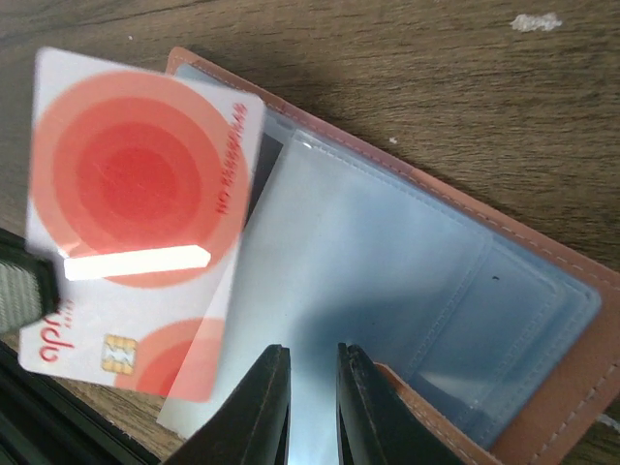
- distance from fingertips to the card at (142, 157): 2.7 inches
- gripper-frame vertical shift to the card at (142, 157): up: 1.9 inches
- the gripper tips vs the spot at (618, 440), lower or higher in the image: higher
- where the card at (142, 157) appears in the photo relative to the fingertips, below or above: above
